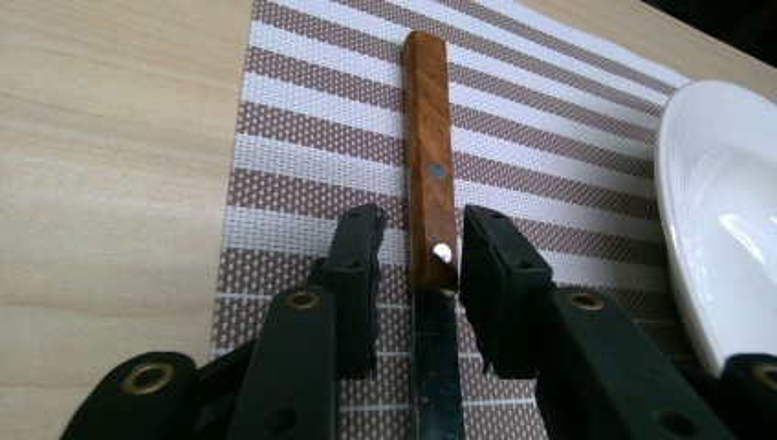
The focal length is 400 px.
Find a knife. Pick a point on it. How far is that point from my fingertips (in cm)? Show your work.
Where the fingertips would meet: pixel (424, 242), depth ≈ 11.2 cm
Knife: pixel (435, 391), depth ≈ 8.5 cm
Ahead = object depth - fingertip depth = 8.5 - 11.2 = -2.7 cm
Right of the fingertips ≈ 0.0 cm
Down from the fingertips ≈ 3.0 cm
Distance = √(ahead² + right² + down²) = √((-2.7)² + 0.0² + 3.0²) = 4.0 cm
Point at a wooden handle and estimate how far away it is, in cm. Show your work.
Location: (427, 110)
Opposite edges: (405, 162), (451, 160)
Size in pixels = √((451 - 405)² + (162 - 160)²) = 46 px
Real size ≈ 1.4 cm
Depth = focal length · real size / size in pixels = 400 · 1.4 / 46 = 12.2 cm
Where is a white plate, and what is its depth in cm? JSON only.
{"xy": [715, 156], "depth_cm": 17.1}
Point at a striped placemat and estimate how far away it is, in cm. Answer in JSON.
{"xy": [559, 98], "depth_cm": 18.7}
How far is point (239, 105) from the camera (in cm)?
11.6
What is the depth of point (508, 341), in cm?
7.6
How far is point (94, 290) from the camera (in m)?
0.083
